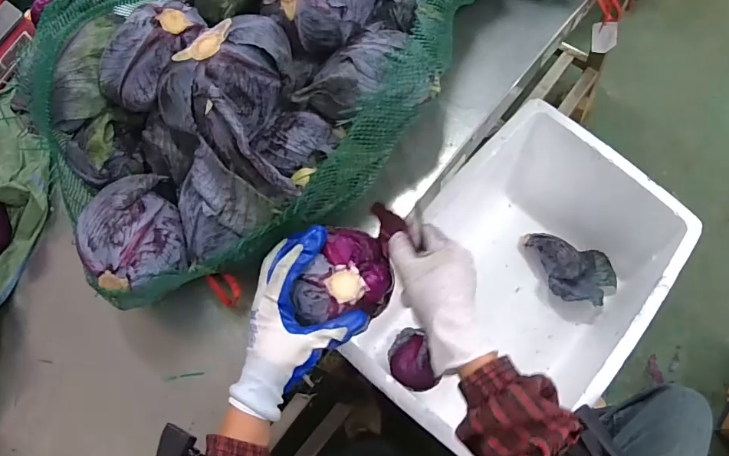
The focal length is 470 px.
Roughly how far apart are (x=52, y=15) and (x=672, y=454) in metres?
1.022

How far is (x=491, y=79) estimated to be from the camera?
606 mm

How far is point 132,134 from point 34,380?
0.394 m

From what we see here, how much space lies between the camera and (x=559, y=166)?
0.883 m

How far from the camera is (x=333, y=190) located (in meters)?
0.496

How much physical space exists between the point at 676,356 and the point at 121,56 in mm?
1534

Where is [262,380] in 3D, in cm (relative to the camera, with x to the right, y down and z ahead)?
(-9.4, 13.5, 40.2)

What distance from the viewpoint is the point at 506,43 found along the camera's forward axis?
2.064 ft

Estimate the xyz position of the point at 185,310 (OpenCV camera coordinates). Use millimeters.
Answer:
(-224, 99, 547)

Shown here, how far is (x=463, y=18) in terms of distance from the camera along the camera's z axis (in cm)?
65.8

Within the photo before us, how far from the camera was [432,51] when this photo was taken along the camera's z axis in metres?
0.515

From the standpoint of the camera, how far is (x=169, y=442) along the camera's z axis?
0.375 meters

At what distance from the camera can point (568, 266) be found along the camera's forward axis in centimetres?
96.3

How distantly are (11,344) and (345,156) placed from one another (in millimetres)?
630

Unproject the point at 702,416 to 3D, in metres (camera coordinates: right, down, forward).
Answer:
(0.410, 0.229, 0.433)

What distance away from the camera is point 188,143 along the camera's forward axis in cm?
49.9
